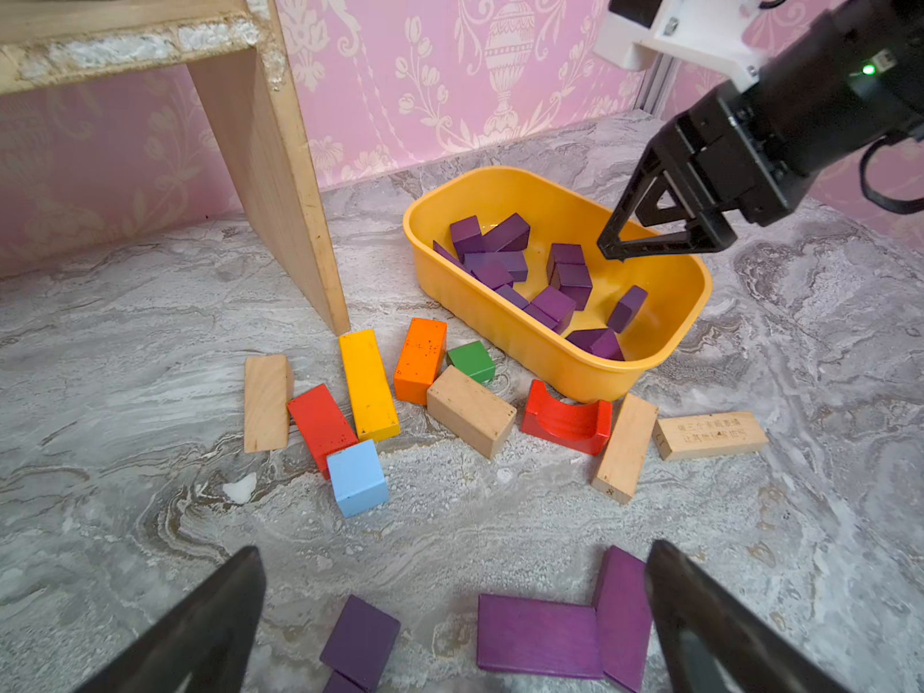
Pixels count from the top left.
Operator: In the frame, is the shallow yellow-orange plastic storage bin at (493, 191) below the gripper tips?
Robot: No
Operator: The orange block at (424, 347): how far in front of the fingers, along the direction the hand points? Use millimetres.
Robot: 203 mm
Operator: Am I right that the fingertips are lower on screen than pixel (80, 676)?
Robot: No
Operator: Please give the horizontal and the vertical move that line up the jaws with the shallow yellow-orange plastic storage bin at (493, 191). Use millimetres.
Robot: Right 39 mm, up 33 mm
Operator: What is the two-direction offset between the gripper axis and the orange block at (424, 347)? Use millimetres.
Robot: Left 25 mm, down 53 mm
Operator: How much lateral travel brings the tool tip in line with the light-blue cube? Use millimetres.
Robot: Left 59 mm
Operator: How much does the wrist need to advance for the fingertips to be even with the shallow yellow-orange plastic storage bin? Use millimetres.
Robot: 376 mm
